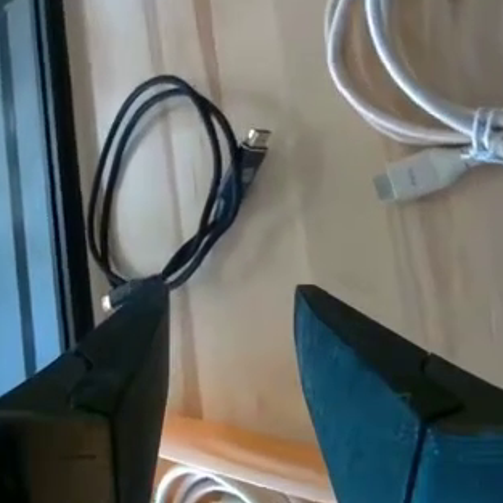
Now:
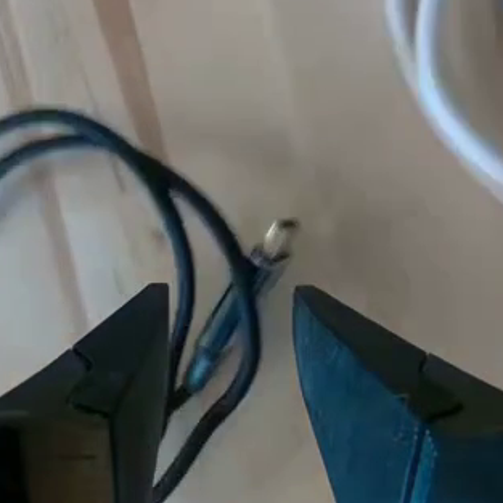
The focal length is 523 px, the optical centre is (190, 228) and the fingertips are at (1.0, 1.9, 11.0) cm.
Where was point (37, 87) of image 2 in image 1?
[167, 66]
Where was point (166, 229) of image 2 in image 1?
[213, 136]
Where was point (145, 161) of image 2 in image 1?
[202, 100]
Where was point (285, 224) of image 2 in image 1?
[261, 131]
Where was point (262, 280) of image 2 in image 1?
[246, 158]
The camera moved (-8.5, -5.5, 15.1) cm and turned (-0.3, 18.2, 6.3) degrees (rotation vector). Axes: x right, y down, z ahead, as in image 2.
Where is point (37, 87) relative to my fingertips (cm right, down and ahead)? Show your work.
In image 1: (167, 66)
Lens distortion: small
Corrected for the turn = (167, 66) rotated by (0.3, -18.2, -6.3) degrees = (-28, 64)
Parallax in x = -28 − 37 = -65 px
Pixels from centre = -28 − 190 = -218 px
Depth = (focal length × move right − pixels from centre × move ahead) ÷ parallax = (523 × (-8.5) − (-218) × 15.1) ÷ (-65) = (-4445.5 − (-3291.8)) ÷ (-65) = -1153.7 ÷ (-65) = 17.7 cm
Right of the camera = (x − centre x) × depth ÷ focal length = (37 − 190) × 17.7 ÷ 523 = -5.2 cm
Down from the camera = (y − centre y) × depth ÷ focal length = (87 − 228) × 17.7 ÷ 523 = -4.8 cm
From the fingertips = (right, down, depth) − fingertips = (-5.2, -4.8, 17.7) − (1.0, 1.9, 11.0) = (-6.2, -6.7, 6.7) cm
If I closed now, would that point be between the fingertips? no
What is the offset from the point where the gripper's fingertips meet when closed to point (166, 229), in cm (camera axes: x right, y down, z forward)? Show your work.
In image 1: (213, 136)
Lens distortion: small
Corrected for the turn = (213, 136) rotated by (0.3, -18.2, -6.3) degrees = (32, 137)
Parallax in x = 32 − 166 = -134 px
Pixels from centre = 32 − 190 = -158 px
Depth = (focal length × move right − pixels from centre × move ahead) ÷ parallax = (523 × (-8.5) − (-158) × 15.1) ÷ (-134) = (-4445.5 − (-2385.8)) ÷ (-134) = -2059.7 ÷ (-134) = 15.4 cm
Right of the camera = (x − centre x) × depth ÷ focal length = (166 − 190) × 15.4 ÷ 523 = -0.7 cm
Down from the camera = (y − centre y) × depth ÷ focal length = (229 − 228) × 15.4 ÷ 523 = 0.0 cm
From the fingertips = (right, down, depth) − fingertips = (-0.7, 0.0, 15.4) − (1.0, 1.9, 11.0) = (-1.7, -1.9, 4.4) cm
If I closed now, would that point be between the fingertips? no
